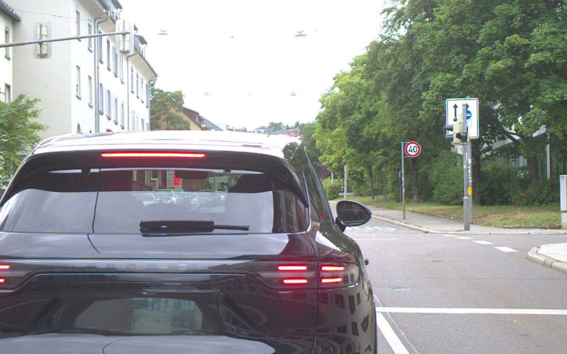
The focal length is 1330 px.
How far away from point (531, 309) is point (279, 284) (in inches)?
374

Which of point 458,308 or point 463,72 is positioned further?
point 463,72

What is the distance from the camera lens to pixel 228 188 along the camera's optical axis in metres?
5.34

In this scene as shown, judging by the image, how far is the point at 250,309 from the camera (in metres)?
5.34

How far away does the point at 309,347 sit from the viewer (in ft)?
17.5

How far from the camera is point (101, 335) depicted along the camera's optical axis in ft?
17.3

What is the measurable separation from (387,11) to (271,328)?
192ft

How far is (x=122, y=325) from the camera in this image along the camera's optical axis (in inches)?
208

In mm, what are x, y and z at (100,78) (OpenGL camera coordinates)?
(-10165, 5443, -74125)

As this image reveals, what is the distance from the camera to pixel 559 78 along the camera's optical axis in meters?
41.1

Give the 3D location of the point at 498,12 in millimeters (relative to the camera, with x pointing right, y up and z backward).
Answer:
(7051, 5381, -43589)

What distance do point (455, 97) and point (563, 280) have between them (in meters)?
25.8

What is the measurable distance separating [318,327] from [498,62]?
37.5m

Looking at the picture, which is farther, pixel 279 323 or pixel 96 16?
pixel 96 16

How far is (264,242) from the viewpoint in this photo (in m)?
5.25

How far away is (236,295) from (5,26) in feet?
199

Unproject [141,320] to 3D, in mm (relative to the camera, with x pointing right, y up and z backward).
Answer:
(-559, -561, -5254)

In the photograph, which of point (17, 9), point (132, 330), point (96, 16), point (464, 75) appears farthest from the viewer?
point (96, 16)

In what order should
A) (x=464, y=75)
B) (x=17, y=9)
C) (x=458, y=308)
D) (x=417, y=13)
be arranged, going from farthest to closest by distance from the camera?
1. (x=17, y=9)
2. (x=417, y=13)
3. (x=464, y=75)
4. (x=458, y=308)

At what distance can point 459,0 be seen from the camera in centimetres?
4638

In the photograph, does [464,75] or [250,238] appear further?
[464,75]

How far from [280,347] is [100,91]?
229ft

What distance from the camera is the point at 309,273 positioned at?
17.7 feet
